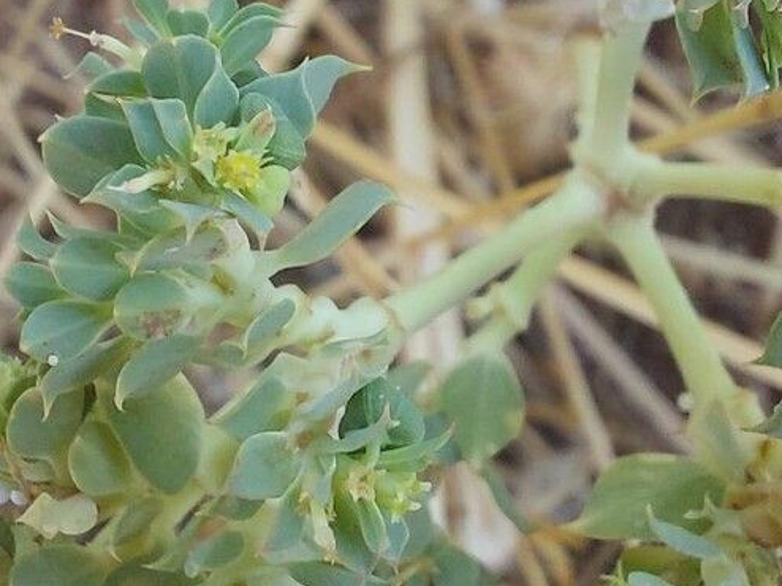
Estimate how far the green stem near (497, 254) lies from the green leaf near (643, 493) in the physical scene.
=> Roughly 2.9 cm.
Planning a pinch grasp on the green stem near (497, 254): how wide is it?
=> About 0.4 cm, judging by the image.
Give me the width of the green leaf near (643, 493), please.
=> Roughly 0.8 cm.
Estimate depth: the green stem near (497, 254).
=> Close to 21.8 cm.
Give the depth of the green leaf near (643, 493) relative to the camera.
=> Depth: 20.3 cm.
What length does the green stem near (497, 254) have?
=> 2.4 cm end to end.
